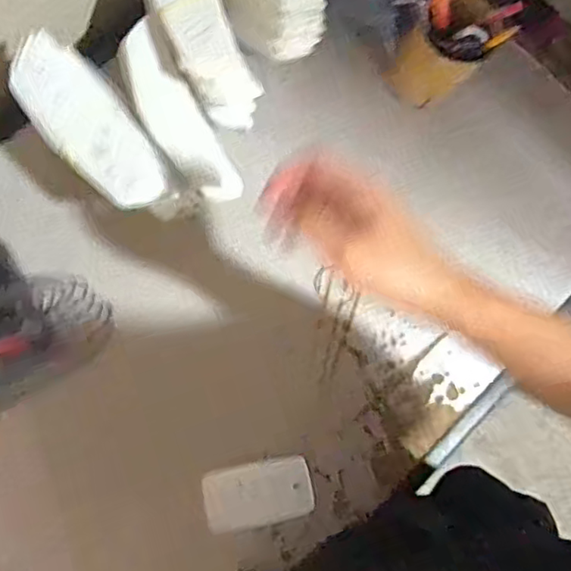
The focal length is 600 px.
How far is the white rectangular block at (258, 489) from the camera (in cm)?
58.6
